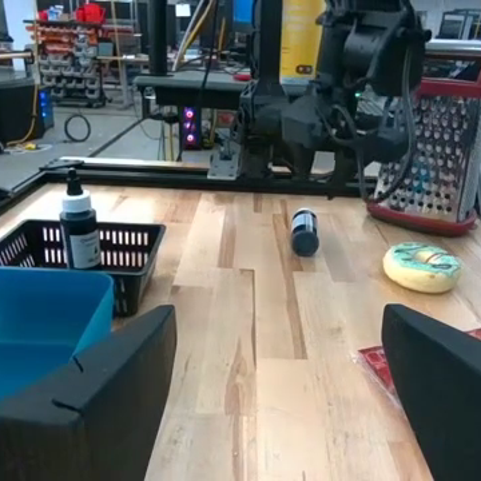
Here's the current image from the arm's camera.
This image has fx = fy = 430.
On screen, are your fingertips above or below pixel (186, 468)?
above

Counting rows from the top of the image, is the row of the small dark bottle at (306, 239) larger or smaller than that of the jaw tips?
smaller

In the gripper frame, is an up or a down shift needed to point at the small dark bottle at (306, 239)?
down

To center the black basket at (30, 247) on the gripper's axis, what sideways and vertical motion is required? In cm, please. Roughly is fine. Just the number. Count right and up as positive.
(-24, -10)

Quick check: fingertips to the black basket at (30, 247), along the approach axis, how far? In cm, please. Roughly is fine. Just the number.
33

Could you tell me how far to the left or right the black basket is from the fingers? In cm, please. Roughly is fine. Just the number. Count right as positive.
-24

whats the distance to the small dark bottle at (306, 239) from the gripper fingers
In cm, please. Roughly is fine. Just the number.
43

